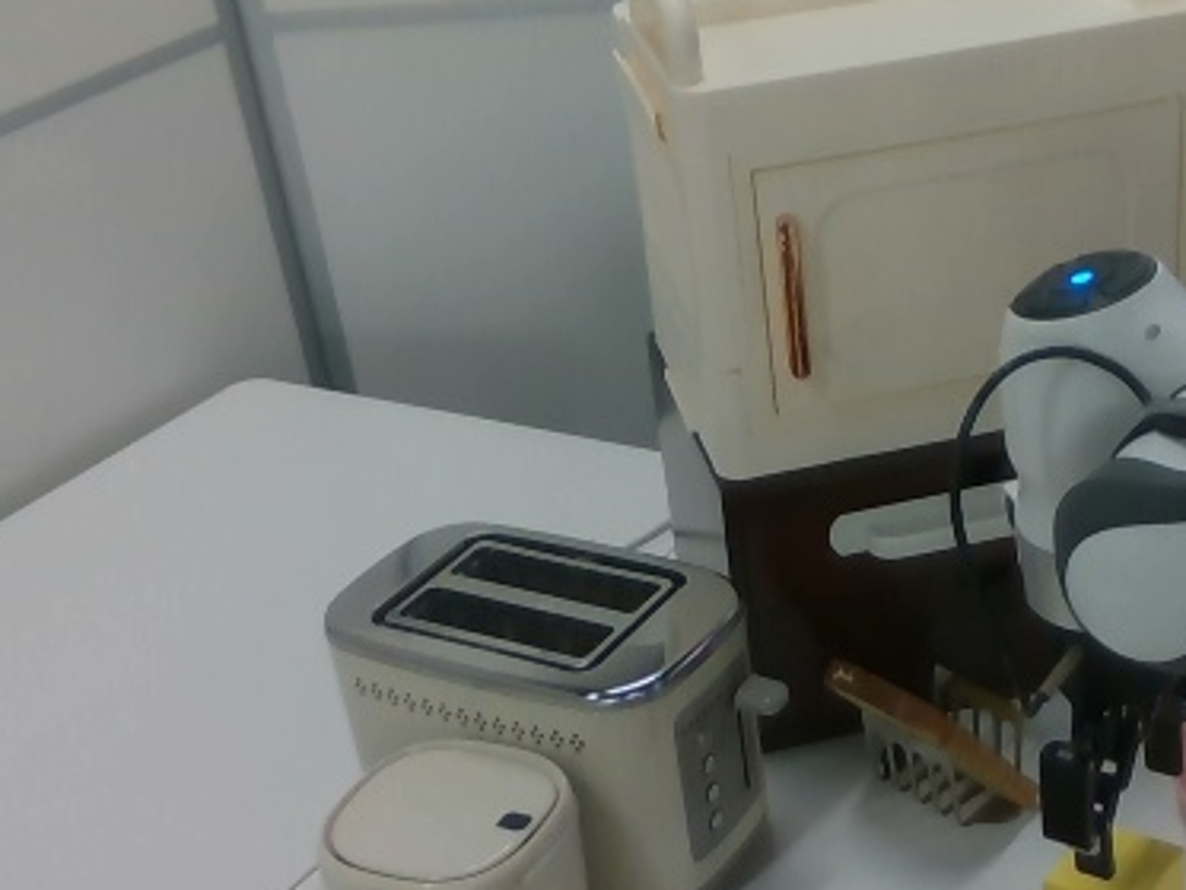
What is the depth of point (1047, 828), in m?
1.025
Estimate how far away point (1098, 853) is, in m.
1.048
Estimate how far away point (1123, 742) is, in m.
1.027
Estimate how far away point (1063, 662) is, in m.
0.999
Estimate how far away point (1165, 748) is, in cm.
111.3
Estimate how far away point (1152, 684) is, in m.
0.994
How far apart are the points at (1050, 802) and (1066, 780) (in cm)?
2.0
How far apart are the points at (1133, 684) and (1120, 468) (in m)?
0.201
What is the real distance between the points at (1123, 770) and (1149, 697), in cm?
4.9
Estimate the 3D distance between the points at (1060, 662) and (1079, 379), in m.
0.180
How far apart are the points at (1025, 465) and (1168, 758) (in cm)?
26.6
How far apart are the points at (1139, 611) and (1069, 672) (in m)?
0.195
